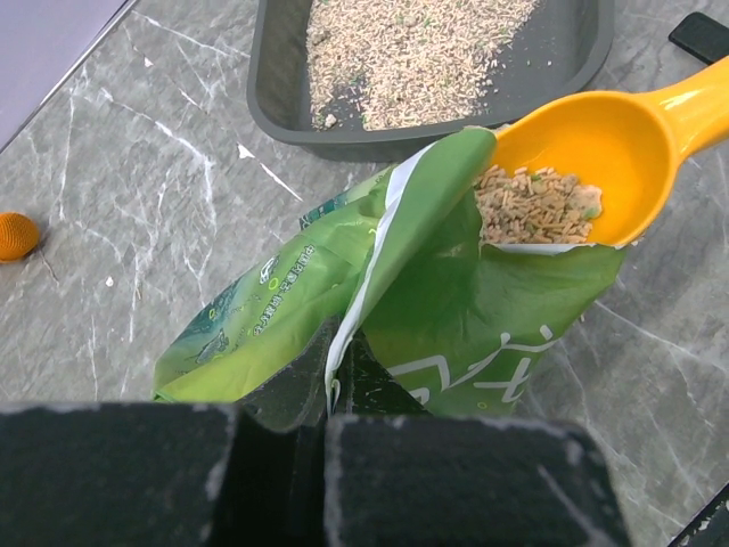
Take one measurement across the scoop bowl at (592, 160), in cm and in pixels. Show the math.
Physical size ~ 5.1 cm
Edges: (604, 91), (639, 235)
Size in pixels = sqrt((639 - 604)**2 + (235 - 91)**2) = 148 px
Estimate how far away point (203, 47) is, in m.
0.47
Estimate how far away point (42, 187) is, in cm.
49.4
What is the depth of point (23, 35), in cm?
51.6
